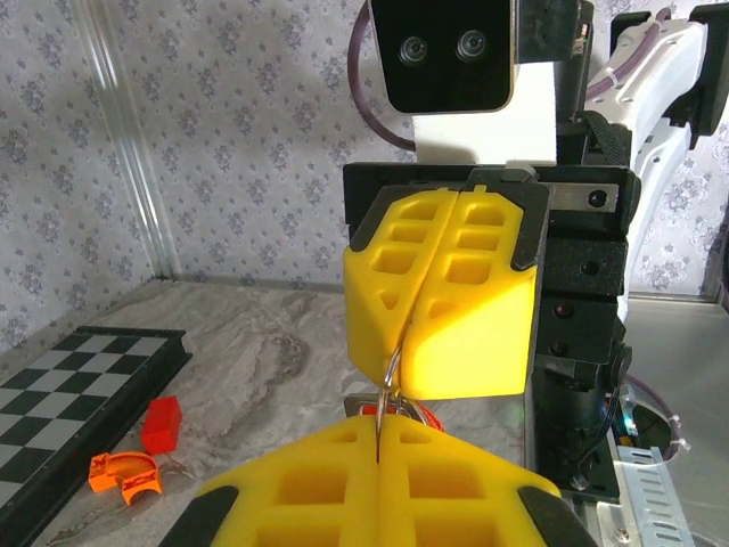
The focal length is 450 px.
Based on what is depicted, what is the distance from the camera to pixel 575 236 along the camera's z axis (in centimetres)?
15.5

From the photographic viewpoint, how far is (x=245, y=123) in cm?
78.7

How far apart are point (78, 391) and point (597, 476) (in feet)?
1.884

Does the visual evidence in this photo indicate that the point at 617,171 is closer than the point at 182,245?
Yes

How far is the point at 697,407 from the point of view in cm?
49.1

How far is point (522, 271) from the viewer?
10.3cm

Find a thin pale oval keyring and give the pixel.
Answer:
(391,372)

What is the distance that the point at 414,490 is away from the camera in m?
0.071

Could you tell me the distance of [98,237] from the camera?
0.814m

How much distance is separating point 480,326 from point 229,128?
2.631 ft

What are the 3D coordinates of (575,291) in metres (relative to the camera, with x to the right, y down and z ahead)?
(0.072, 0.006, 0.155)

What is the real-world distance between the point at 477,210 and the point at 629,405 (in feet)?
1.585

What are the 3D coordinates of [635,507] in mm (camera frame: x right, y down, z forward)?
(235, 207, 392)

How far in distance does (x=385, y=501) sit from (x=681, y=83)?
44.8cm

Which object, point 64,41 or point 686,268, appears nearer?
point 686,268

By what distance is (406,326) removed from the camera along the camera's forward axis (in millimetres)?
98

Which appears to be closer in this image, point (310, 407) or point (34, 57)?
point (310, 407)

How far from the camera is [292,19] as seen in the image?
0.691m
